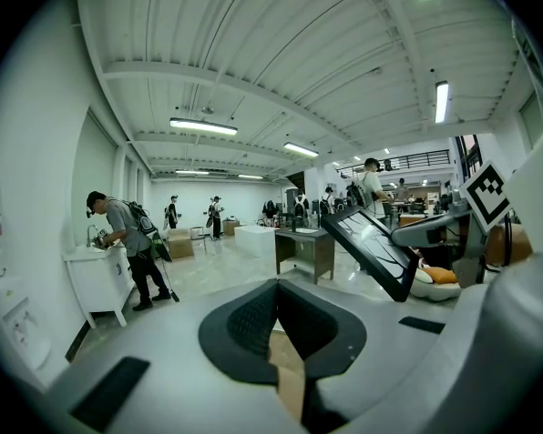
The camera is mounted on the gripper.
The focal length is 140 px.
How much distance separates the camera from point (312, 102)? Use a full sentence.
Answer: From where the picture was taken, point (312, 102) is about 6.1 feet away.
How much distance separates the camera from point (190, 196)? Use a full sentence.
Answer: From where the picture was taken, point (190, 196) is about 15.3 feet away.
How much distance separates the camera from point (369, 146)? Use a full sentence.
Answer: From where the picture was taken, point (369, 146) is about 10.6 feet away.
How much distance separates the camera from point (277, 97)? Use a full sentence.
Answer: From where the picture was taken, point (277, 97) is about 5.6 feet away.
How much distance separates the camera from point (382, 230)? Use a full sentence.
Answer: From where the picture was taken, point (382, 230) is about 0.6 feet away.
How much distance separates the camera from point (158, 126)? Use a full sentence.
Answer: From where the picture was taken, point (158, 126) is about 6.6 feet away.
